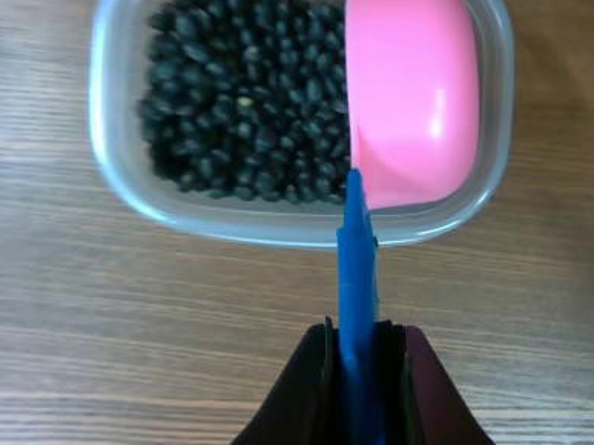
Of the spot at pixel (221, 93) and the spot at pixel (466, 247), the spot at pixel (466, 247) is lower.
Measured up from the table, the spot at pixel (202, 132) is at 0.051 m.
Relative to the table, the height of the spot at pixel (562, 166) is 0.000 m.
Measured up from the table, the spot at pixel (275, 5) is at 0.047 m.
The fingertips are 0.170 m off the table.
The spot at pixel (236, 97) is 0.043 m above the table.
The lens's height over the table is 0.264 m.
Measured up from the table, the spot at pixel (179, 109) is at 0.056 m.
